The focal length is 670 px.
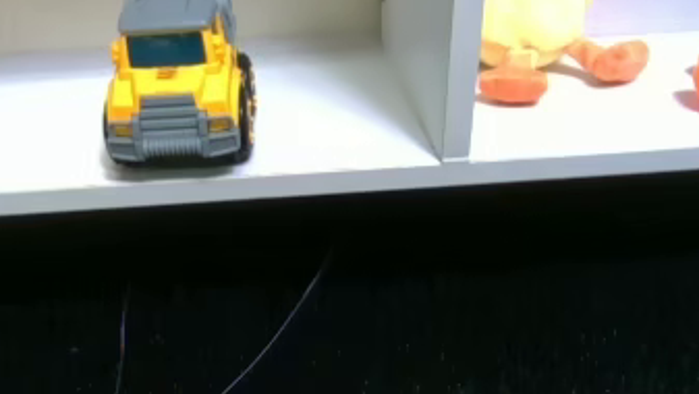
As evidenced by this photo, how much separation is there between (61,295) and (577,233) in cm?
30.6

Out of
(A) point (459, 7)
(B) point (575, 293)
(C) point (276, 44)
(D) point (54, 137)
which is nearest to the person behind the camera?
(A) point (459, 7)

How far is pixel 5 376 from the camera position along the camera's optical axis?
306 mm

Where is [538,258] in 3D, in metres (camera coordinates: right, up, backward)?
(0.107, -0.036, -0.395)

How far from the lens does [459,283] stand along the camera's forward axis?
375mm

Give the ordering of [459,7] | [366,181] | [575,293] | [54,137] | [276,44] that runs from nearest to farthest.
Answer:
[459,7] → [366,181] → [54,137] → [575,293] → [276,44]

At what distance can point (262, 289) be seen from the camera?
368 mm

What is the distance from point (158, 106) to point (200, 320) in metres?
0.127

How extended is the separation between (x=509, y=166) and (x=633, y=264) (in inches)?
5.11

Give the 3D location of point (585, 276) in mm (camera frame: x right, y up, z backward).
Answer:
(128, -45, -379)

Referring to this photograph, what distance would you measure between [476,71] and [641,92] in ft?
0.429

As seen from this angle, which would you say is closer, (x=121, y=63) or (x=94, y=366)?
(x=121, y=63)

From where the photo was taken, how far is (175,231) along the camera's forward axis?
42.0cm

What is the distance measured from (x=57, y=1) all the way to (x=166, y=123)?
0.222 meters

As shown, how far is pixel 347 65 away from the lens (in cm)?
41.1

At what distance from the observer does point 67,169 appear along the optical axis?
30.1 cm

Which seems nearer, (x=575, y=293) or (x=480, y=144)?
(x=480, y=144)

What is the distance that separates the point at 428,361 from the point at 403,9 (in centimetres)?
18.3

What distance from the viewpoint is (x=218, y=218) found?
1.421 ft

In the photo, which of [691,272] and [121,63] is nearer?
[121,63]

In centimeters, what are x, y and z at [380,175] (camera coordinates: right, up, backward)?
(1.3, 0.9, -30.0)

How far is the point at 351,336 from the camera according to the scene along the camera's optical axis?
335 mm

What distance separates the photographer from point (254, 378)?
0.308 m
